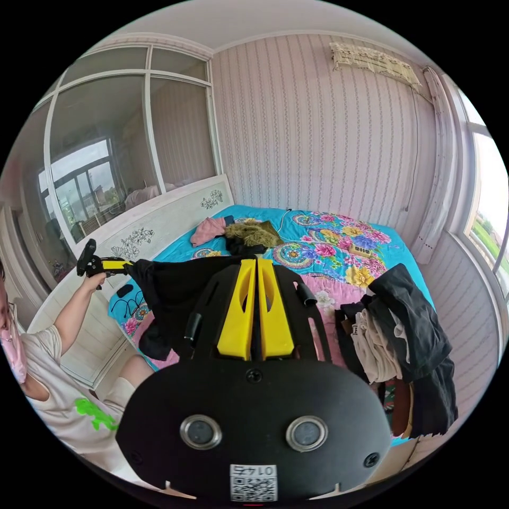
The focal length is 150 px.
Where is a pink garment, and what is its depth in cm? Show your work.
Pixel: (209, 228)
Edge pixels: (190, 238), (225, 221)
Size in pixels = √((225 - 190)² + (238 - 221)²) = 39 px
True size ≈ 41.8 cm
Depth = focal length · true size / size in pixels = 150 · 41.8 / 39 = 160.8 cm
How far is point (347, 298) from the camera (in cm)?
81.7
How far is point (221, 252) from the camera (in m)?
1.351
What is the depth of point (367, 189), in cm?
136.6
